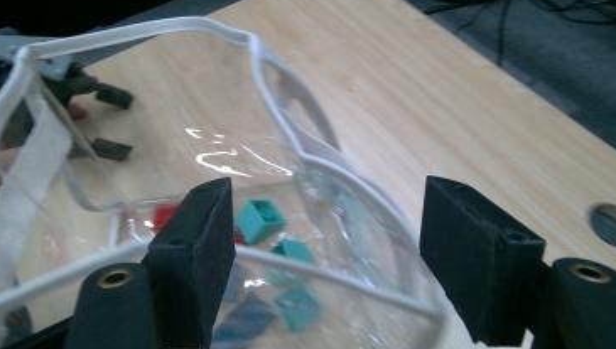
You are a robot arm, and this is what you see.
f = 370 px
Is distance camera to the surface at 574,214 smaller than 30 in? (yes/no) Yes.
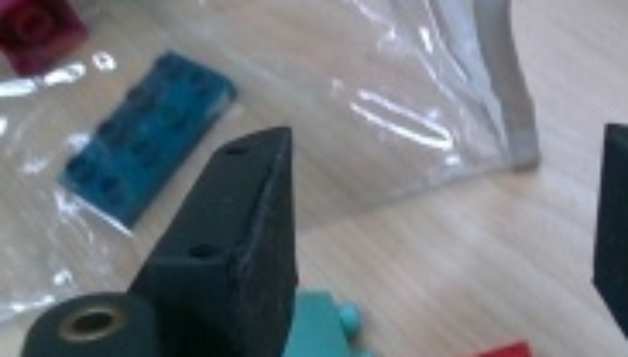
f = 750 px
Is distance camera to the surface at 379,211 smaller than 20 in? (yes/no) Yes.
